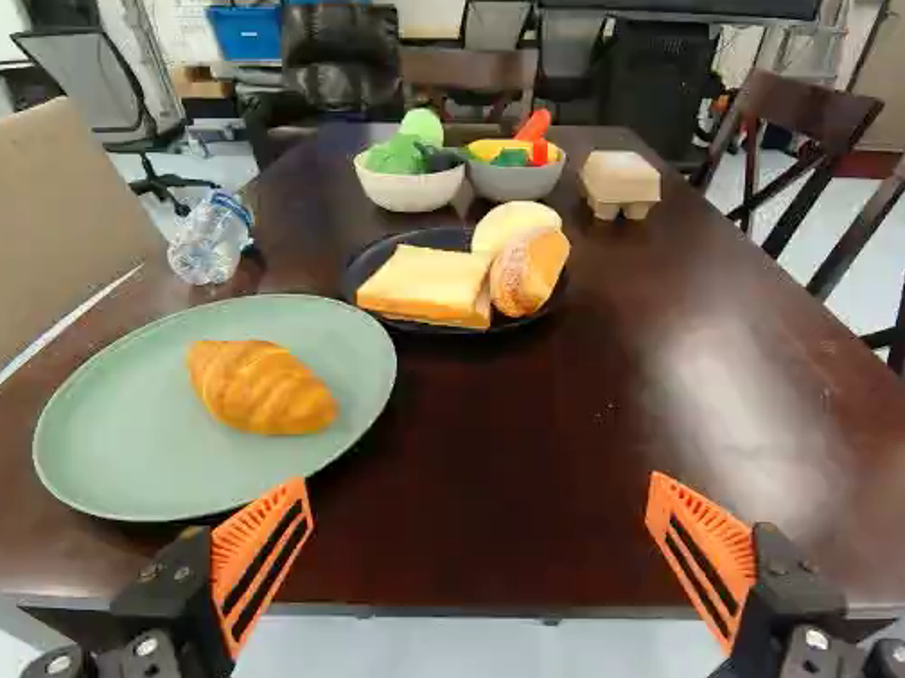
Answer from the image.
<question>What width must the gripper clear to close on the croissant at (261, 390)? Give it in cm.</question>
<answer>6.9 cm.</answer>
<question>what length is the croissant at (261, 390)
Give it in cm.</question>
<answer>9.7 cm.</answer>
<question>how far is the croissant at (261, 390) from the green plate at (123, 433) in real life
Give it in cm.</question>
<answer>10.9 cm.</answer>
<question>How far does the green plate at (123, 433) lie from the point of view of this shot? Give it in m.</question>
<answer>0.305 m.</answer>
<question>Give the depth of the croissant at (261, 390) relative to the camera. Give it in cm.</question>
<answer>29.7 cm.</answer>
